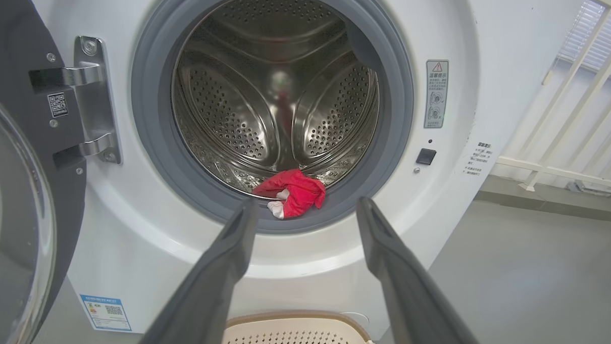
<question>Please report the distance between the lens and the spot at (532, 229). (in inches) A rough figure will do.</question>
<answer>The spot at (532, 229) sits 48 inches from the camera.</answer>
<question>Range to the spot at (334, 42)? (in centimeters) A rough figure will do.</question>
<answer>The distance from the camera to the spot at (334, 42) is 57 centimeters.</answer>
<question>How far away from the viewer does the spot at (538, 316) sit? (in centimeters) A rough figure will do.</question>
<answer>The spot at (538, 316) lies at roughly 73 centimeters from the camera.</answer>
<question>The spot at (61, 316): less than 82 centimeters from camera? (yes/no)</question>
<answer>Yes</answer>
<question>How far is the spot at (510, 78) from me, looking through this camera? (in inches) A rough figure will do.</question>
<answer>From where the picture was taken, the spot at (510, 78) is about 11 inches away.</answer>
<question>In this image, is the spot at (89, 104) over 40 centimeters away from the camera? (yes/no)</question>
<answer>No</answer>
